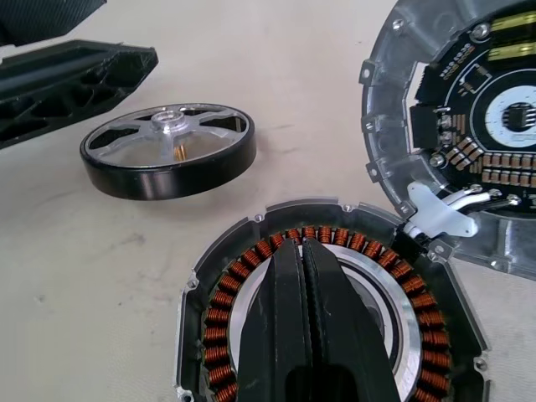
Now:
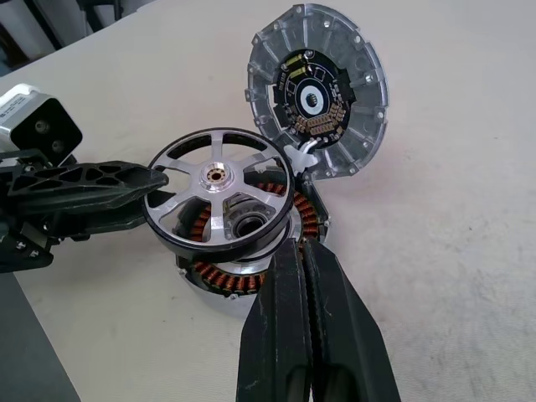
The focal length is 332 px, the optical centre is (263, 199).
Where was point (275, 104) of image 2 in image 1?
[415, 101]
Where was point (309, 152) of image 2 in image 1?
[464, 211]
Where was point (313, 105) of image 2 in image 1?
[519, 128]
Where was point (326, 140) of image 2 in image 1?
[513, 200]
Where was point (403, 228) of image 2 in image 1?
out of view
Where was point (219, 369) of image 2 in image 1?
out of view
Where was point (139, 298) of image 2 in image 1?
[103, 374]
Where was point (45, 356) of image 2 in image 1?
out of view
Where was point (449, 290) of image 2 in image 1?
out of view
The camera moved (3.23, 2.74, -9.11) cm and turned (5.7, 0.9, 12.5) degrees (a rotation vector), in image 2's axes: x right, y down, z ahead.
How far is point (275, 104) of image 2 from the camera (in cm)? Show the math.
Same point in image 1: (415, 101)
Lens distortion: small
Without the rotation = (415, 101) rotated by (-5.7, -0.9, -12.5) degrees = (384, 108)
Disparity in x = 384 − 275 = 109 px
Pixels from centre = 384 − 263 = 121 px
Depth = (focal length × move right − pixels from centre × move ahead) / disparity = (332 × 3.23 − 121 × (-9.11)) / 109 = (1072.36 − (-1102.31)) / 109 = 2174.67 / 109 = 20.0 cm
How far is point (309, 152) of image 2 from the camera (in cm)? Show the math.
Same point in image 1: (464, 211)
Lens distortion: small
Without the rotation = (464, 211) rotated by (-5.7, -0.9, -12.5) degrees = (459, 201)
Disparity in x = 459 − 309 = 150 px
Pixels from centre = 459 − 263 = 196 px
Depth = (focal length × move right − pixels from centre × move ahead) / disparity = (332 × 3.23 − 196 × (-9.11)) / 150 = (1072.36 − (-1785.56)) / 150 = 2857.92 / 150 = 19.1 cm
